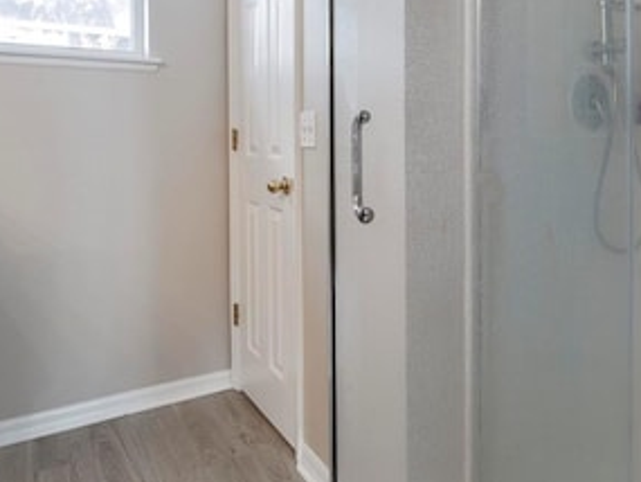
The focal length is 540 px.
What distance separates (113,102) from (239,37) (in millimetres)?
523

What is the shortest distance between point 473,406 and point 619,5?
0.98 m

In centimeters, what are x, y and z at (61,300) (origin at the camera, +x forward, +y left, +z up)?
(226, 87, -18)

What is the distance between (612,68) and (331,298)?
81cm

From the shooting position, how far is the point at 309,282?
1791mm

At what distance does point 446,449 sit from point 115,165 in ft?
5.24

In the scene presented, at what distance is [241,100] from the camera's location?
7.40ft

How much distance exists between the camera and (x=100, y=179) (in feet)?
7.34

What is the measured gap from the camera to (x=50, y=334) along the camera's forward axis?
2.28 metres

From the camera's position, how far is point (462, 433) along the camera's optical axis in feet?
4.43

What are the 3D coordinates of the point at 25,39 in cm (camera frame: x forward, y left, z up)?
(208, 99, 73)

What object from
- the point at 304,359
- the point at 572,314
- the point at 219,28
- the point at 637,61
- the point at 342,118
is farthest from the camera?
the point at 219,28

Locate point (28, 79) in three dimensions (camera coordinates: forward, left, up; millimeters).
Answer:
(2083, 966, 584)

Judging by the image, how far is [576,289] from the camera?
112 cm

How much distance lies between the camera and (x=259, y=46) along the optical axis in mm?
2041

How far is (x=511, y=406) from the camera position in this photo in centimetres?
127

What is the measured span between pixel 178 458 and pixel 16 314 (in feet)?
2.47

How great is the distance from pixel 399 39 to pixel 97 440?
181 cm

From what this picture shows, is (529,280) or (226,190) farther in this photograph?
(226,190)

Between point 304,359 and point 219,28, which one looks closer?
point 304,359

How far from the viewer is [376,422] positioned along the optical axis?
4.57 feet

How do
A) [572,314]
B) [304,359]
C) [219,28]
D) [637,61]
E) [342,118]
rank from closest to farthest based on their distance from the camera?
1. [637,61]
2. [572,314]
3. [342,118]
4. [304,359]
5. [219,28]

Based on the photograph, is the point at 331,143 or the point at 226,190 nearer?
the point at 331,143
